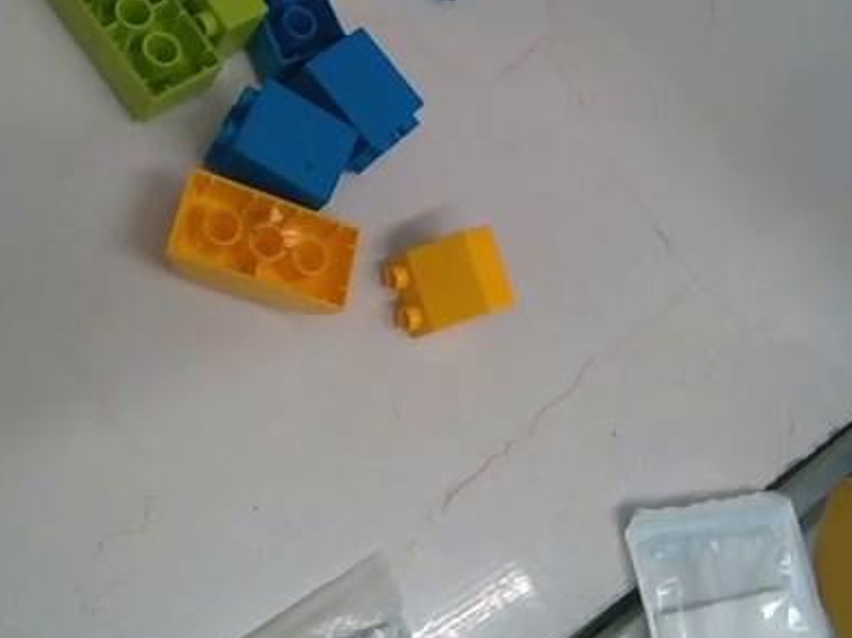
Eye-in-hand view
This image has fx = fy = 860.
- If the robot shifts sideways to the camera's right, does it go toward or away from the blue brick at (280, 145)?
- away from
- Which side border of the image, left or right, has less space between it and the blue brick at (280, 145)?
- left
